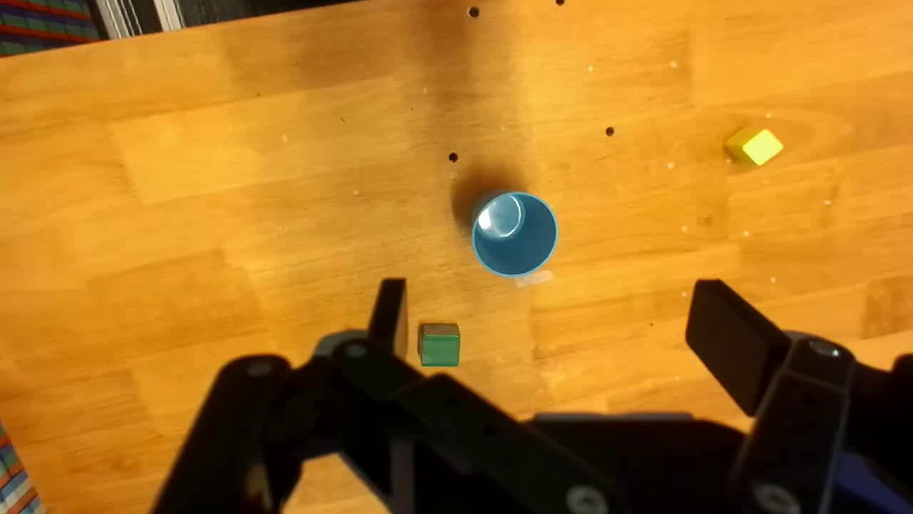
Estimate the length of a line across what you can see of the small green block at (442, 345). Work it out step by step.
True size: about 4.8 cm
Edge pixels: (418, 345), (460, 345)
Size in the image = 460 - 418 = 42 px
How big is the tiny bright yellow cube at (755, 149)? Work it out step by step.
True size: about 4.6 cm
Edge pixels: (739, 129), (766, 162)
Size in the image = sqrt((766 - 739)^2 + (162 - 129)^2) = 43 px
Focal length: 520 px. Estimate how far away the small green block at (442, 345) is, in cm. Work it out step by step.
Depth = focal length * true size / size in the image = 520 * 4.8 / 42 = 59.4 cm
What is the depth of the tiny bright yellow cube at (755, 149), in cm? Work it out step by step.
Depth = focal length * true size / size in the image = 520 * 4.6 / 43 = 55.6 cm
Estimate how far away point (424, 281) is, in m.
0.599
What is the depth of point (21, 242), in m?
0.550
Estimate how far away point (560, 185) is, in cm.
58.3
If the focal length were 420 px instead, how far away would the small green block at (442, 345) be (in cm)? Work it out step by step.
Depth = focal length * true size / size in the image = 420 * 4.8 / 42 = 48.0 cm
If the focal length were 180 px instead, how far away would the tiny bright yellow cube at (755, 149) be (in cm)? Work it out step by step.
Depth = focal length * true size / size in the image = 180 * 4.6 / 43 = 19.3 cm
